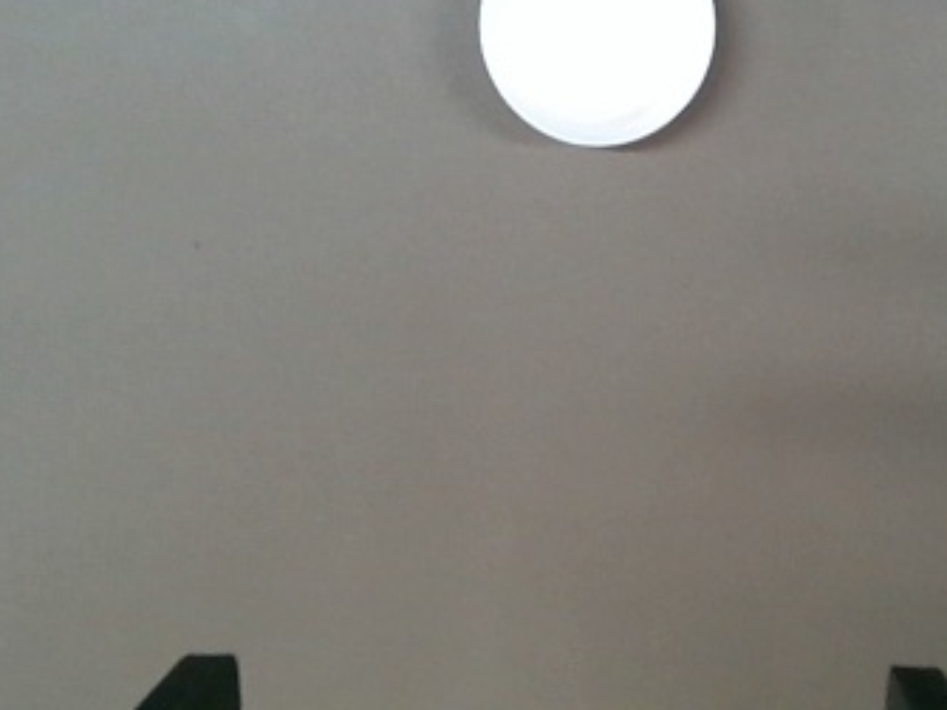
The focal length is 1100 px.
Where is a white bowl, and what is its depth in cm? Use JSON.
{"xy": [597, 4], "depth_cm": 58.4}
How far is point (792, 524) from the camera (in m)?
0.652
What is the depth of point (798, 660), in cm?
67.1
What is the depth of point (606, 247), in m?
0.622
